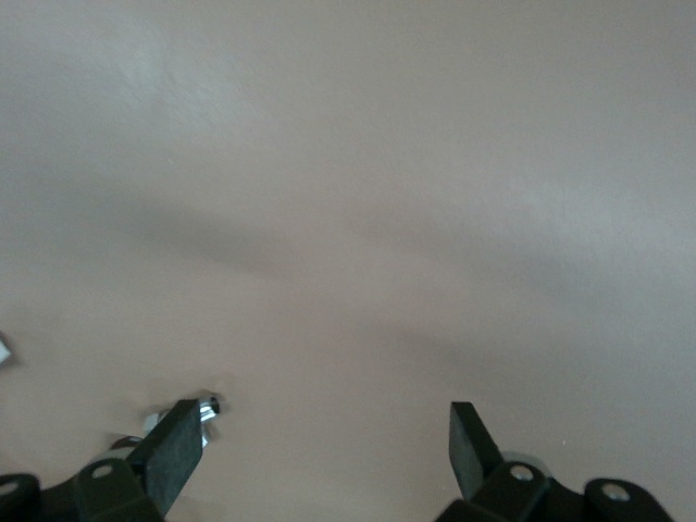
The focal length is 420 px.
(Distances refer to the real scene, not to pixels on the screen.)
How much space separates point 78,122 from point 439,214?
267 mm

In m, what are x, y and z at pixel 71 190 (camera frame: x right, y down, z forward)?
(-0.205, -0.055, 0.306)

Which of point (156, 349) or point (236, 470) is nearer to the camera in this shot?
point (156, 349)

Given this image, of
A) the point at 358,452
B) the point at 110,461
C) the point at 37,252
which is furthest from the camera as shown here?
the point at 358,452

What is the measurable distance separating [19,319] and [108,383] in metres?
0.084

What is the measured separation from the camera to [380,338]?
1.111ft

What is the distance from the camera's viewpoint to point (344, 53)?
28.7 centimetres

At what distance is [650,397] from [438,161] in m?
0.274

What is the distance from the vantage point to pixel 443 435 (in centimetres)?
36.2

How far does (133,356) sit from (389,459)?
0.232 m

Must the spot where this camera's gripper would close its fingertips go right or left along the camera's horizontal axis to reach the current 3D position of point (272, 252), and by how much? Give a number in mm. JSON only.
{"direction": "left", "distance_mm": 49}

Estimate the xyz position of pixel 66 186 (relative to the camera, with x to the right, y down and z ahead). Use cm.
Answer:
(-20.8, -5.8, 30.5)

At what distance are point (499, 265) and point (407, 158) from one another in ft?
0.360

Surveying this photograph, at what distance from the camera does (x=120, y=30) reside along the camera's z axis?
11.05 inches

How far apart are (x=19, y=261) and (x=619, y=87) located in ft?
1.509

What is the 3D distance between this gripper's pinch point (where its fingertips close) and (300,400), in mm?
196

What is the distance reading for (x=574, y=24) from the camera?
28.6cm

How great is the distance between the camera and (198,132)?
0.298m

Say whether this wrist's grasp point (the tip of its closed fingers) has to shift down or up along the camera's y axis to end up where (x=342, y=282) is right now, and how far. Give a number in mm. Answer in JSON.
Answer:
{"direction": "up", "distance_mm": 49}

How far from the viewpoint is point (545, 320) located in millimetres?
338

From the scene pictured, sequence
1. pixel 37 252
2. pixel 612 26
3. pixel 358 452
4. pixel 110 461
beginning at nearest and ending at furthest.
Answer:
pixel 110 461 → pixel 612 26 → pixel 37 252 → pixel 358 452

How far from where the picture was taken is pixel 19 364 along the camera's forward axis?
338mm

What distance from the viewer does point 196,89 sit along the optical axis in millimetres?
291

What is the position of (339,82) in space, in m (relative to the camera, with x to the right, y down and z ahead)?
(-0.008, -0.127, 0.292)

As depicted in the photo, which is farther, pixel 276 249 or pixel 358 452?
pixel 358 452

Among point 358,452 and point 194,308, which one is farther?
point 358,452

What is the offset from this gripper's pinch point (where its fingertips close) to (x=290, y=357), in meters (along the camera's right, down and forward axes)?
(-0.039, 0.012, 0.177)
